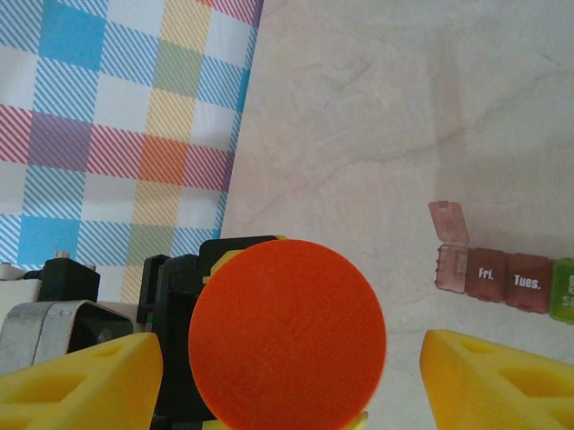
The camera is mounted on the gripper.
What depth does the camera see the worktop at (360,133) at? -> About 43.2 centimeters from the camera.
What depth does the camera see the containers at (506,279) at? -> About 26.2 centimeters from the camera.
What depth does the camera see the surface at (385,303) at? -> About 37.6 centimeters from the camera.
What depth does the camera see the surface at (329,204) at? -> About 46.5 centimeters from the camera.
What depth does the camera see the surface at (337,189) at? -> About 45.6 centimeters from the camera.
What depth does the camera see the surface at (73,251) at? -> About 64.7 centimeters from the camera.
